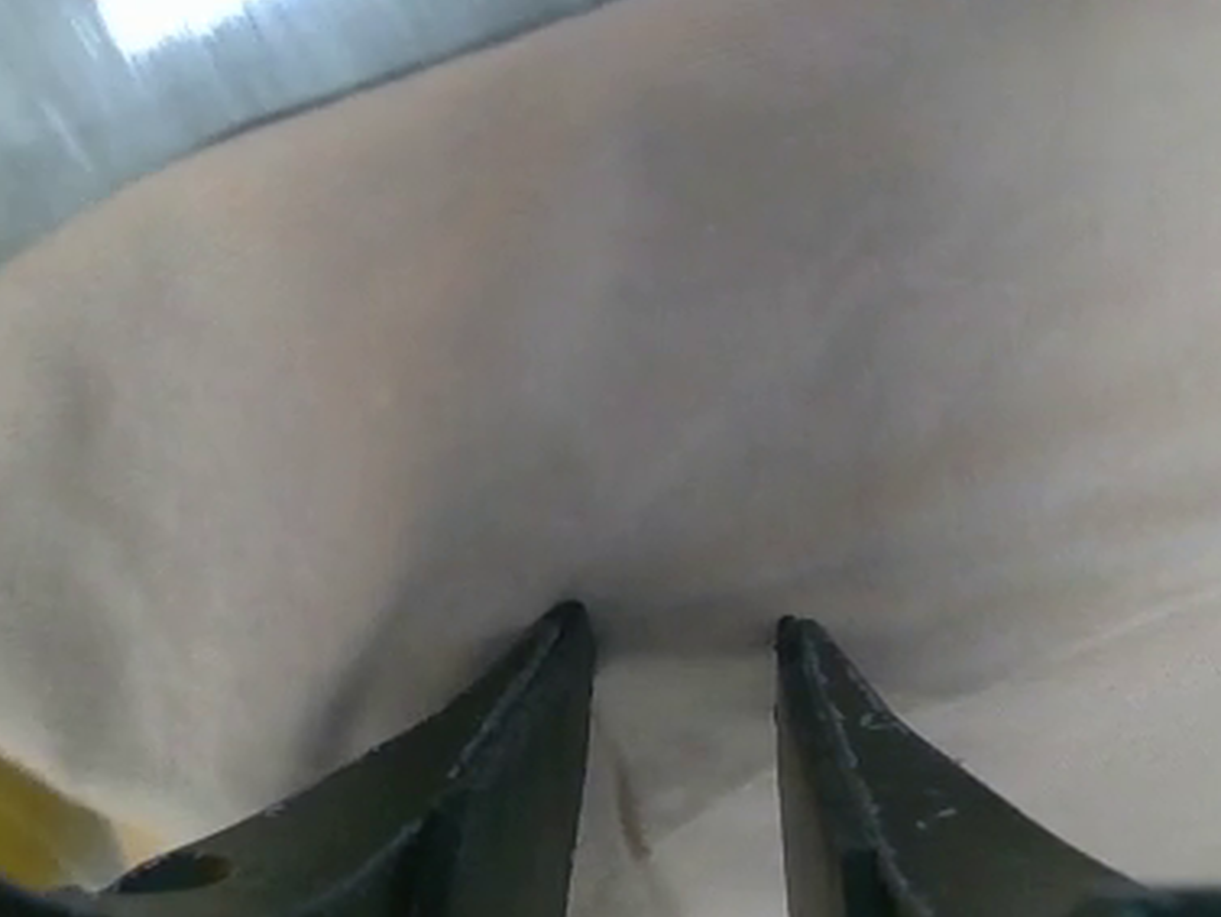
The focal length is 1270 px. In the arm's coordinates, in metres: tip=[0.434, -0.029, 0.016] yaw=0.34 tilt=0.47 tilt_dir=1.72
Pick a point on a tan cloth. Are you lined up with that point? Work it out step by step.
Tan cloth: at (1167, 273)
Spot straight below the gripper: (675, 620)
Offset right in the picture ≈ 0.054 m
Offset up in the picture ≈ 0.042 m
Picture right, in the arm's axes = (cos(yaw), sin(yaw)) = (cos(0.34), sin(0.34)) = (0.943, 0.333)
Picture up, in the arm's axes = (-sin(yaw), cos(yaw)) = (-0.333, 0.943)
Move = offset right × picture right + offset up × picture up = 0.054 × (0.943, 0.333) + 0.042 × (-0.333, 0.943) = (0.037, 0.058) m
Target = tip + move = (0.434, -0.029) + (0.037, 0.058) = (0.471, 0.029) m
Length of the move = √(0.037² + 0.058²) = 0.069 m
Lined up (within 0.02 m)? 0.069 ≥ 0.02, so no
